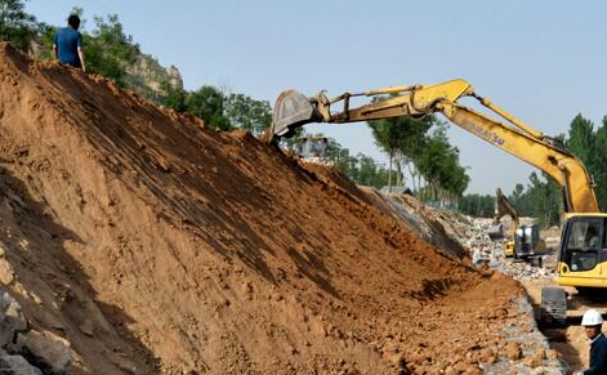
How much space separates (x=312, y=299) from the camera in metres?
11.4

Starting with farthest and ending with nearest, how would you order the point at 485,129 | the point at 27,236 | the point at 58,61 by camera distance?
the point at 485,129, the point at 58,61, the point at 27,236

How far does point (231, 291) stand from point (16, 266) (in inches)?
109

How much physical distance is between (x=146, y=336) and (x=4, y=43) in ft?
19.6

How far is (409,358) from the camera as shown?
10701 millimetres

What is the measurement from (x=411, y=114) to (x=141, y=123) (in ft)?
21.4

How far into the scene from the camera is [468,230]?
147 feet

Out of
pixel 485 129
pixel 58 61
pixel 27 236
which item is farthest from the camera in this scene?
pixel 485 129

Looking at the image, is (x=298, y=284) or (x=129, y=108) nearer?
(x=298, y=284)

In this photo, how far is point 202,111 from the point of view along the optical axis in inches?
1776

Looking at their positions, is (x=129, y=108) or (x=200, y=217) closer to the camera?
(x=200, y=217)

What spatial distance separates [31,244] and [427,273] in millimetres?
10576

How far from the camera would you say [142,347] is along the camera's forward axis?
28.4 feet

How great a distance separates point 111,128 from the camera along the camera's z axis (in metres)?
12.7

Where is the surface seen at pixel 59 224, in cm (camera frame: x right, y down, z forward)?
(-281, 43, 988)

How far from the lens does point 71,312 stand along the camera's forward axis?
8.31 metres

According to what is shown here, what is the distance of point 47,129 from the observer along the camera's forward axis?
1116 cm

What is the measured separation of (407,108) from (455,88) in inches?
46.3

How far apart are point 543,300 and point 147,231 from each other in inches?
328

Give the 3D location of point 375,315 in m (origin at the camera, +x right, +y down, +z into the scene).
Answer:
(1.08, 1.90, 12.68)

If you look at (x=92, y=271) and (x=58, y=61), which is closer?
(x=92, y=271)

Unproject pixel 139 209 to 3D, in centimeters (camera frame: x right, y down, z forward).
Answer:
(-202, 27, 1056)

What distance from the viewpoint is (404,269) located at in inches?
670
